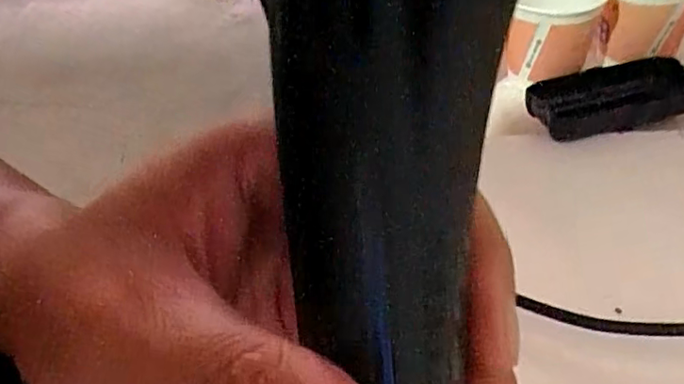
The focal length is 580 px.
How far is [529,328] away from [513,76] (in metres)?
0.231

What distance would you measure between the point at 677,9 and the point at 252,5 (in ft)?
5.839

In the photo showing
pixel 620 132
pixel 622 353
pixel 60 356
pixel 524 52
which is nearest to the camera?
pixel 60 356

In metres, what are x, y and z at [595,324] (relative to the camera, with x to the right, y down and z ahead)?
(0.117, 0.061, 0.272)

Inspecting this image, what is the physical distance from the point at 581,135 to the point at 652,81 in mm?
70

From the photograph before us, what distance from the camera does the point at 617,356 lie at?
0.886ft

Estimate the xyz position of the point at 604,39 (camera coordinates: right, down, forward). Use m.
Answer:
(0.192, -0.112, 0.420)

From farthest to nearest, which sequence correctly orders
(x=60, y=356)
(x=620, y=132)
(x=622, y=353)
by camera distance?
(x=620, y=132) > (x=622, y=353) > (x=60, y=356)

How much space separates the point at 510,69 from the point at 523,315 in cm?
22.8

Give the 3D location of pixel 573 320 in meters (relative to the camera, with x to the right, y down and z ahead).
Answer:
(0.108, 0.060, 0.275)

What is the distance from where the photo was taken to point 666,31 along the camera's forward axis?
40.2cm

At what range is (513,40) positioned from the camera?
412 mm

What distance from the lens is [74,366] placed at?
4.76 inches

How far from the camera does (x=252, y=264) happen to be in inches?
5.74

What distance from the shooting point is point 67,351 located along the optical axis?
0.122 metres

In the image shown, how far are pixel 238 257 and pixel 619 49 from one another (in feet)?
1.247

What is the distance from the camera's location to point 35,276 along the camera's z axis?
13.7 centimetres

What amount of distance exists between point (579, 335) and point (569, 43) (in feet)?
0.714

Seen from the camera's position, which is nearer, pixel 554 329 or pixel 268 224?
pixel 268 224

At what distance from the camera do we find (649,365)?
0.877ft

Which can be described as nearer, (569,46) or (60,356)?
(60,356)

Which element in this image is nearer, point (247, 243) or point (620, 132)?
point (247, 243)

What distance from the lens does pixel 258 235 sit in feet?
0.463
